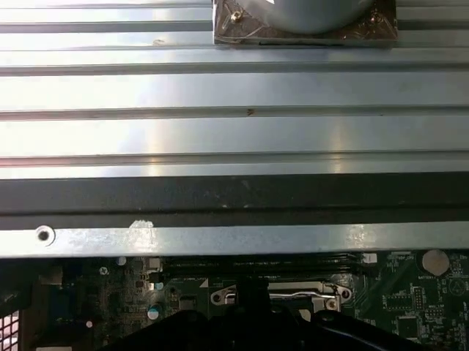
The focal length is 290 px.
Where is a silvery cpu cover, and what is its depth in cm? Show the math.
Pixel: (316, 22)
Opposite edges: (214, 23), (396, 23)
Apparent span = 396 - 214 = 182 px
True span ≈ 15.8 cm
Depth = focal length · true span / apparent span = 290 · 15.8 / 182 = 25.2 cm
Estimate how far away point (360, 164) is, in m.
0.244
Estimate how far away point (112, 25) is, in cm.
25.5
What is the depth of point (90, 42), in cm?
25.3
